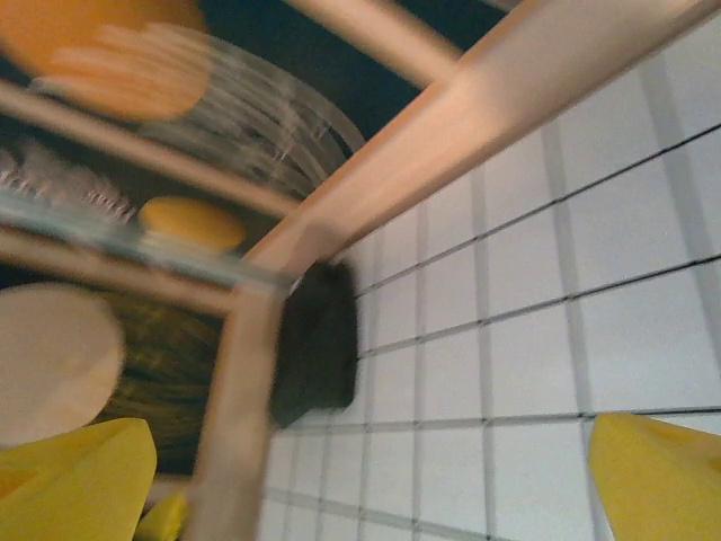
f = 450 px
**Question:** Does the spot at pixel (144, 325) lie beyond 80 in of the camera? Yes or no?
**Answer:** no

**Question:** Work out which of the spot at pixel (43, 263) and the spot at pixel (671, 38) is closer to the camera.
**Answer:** the spot at pixel (671, 38)

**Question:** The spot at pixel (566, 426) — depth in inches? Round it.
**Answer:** ~14 in

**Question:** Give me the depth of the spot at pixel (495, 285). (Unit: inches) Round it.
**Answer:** ~18 in

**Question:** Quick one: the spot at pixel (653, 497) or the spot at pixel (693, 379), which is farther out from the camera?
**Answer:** the spot at pixel (693, 379)

